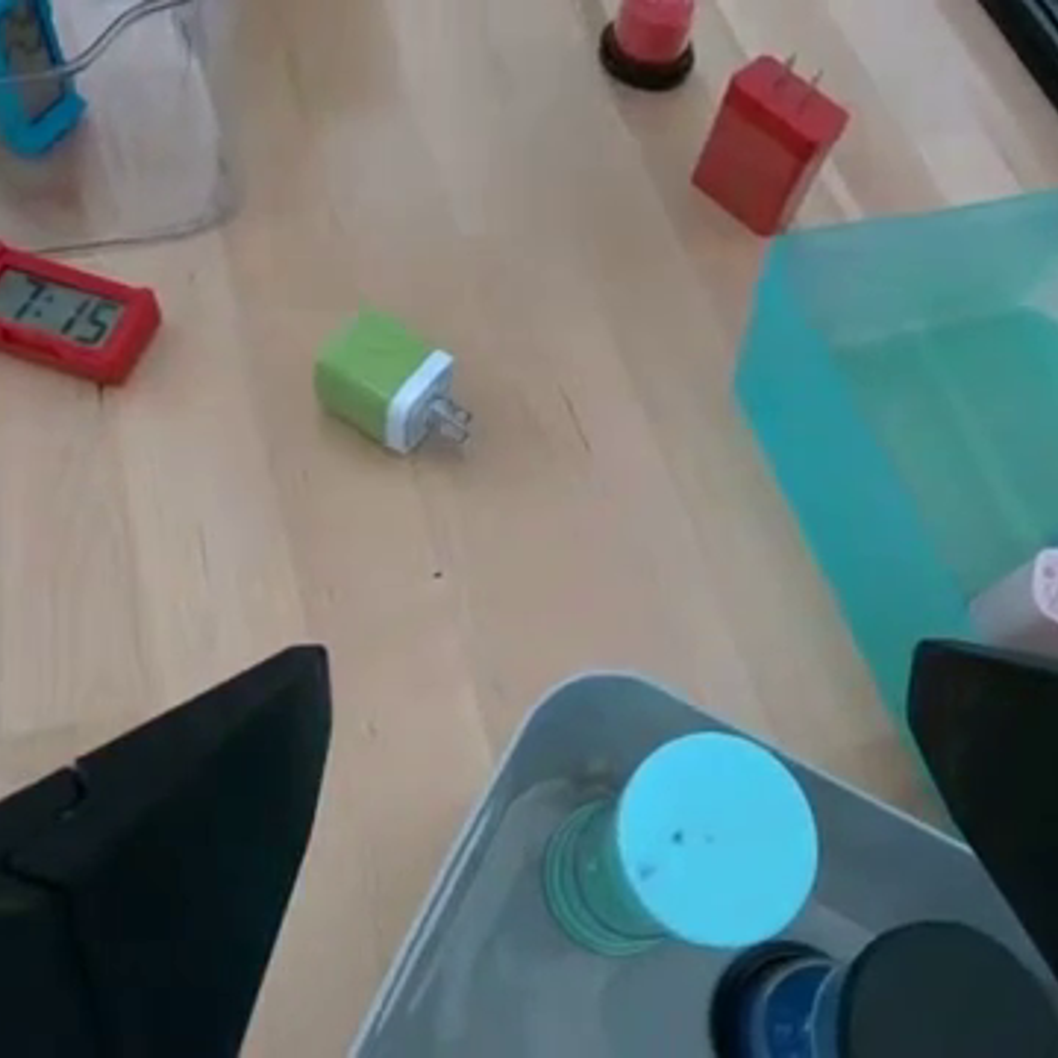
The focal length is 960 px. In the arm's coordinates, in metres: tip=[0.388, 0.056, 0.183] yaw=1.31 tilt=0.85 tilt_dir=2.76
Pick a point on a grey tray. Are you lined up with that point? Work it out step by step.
Grey tray: at (486, 912)
Spot straight below the gripper: (491, 891)
Error right in the image ≈ -0.002 m
Error up in the image ≈ -0.006 m
Image right, in the arm's axes = (cos(yaw), sin(yaw)) = (cos(1.31), sin(1.31)) = (0.258, 0.966)
Image up, in the arm's axes = (-sin(yaw), cos(yaw)) = (-0.966, 0.258)
Move = error right × image right + error up × image up = -0.002 × (0.258, 0.966) + (-0.006) × (-0.966, 0.258) = (0.005, -0.003) m
Target = tip + move = (0.388, 0.056) + (0.005, -0.003) = (0.393, 0.053) m
Distance to move = √(0.005² + (-0.003)²) = 0.006 m
Lined up (within 0.02 m)? 0.006 < 0.02, so yes
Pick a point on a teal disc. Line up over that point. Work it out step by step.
Teal disc: at (718, 839)
Spot straight below the gripper: (491, 891)
Error right in the image ≈ 0.039 m
Error up in the image ≈ 0.000 m
Image right, in the arm's axes = (cos(yaw), sin(yaw)) = (cos(1.31), sin(1.31)) = (0.258, 0.966)
Image up, in the arm's axes = (-sin(yaw), cos(yaw)) = (-0.966, 0.258)
Move = error right × image right + error up × image up = 0.039 × (0.258, 0.966) + 0.000 × (-0.966, 0.258) = (0.010, 0.038) m
Target = tip + move = (0.388, 0.056) + (0.010, 0.038) = (0.398, 0.094) m
Distance to move = √(0.010² + 0.038²) = 0.039 m
Lined up already (within 0.02 m)? 0.039 ≥ 0.02, so no
